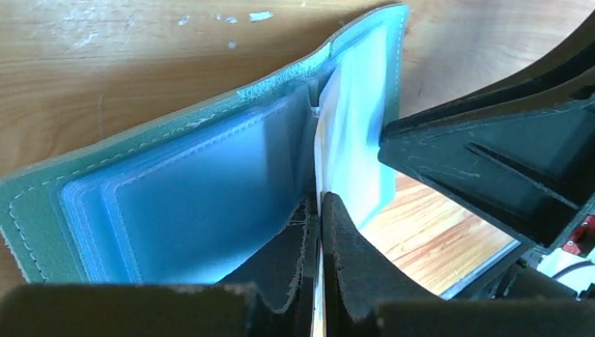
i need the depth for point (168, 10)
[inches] It's about 4.8 in away.
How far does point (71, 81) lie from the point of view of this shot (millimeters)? Point (71, 81) sits about 112 mm away.
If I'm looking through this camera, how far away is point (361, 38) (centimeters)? The depth is 16.8 cm.
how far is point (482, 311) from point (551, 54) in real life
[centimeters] Roughly 19.3 cm.
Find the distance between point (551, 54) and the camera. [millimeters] 187 mm from the camera.
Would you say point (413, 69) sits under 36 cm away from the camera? Yes.
